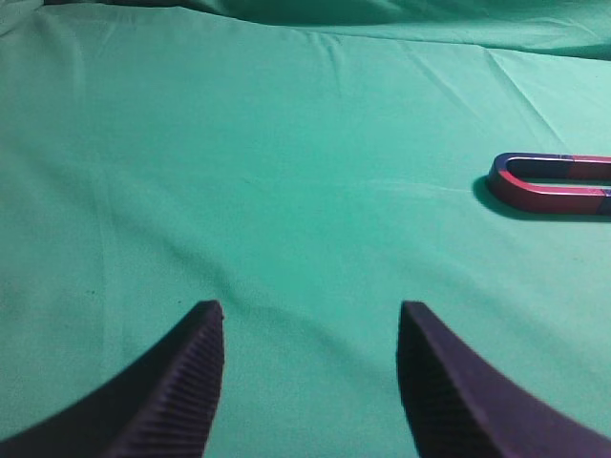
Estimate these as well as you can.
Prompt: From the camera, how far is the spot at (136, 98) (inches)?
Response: It's 15.9 in away.

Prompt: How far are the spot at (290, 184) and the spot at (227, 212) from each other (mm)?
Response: I get 53 mm.

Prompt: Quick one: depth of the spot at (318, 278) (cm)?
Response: Roughly 26.7 cm.

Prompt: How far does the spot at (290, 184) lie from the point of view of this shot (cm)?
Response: About 33.3 cm.

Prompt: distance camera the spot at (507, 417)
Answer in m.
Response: 0.071 m or so.

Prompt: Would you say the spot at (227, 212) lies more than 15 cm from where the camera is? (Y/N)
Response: Y

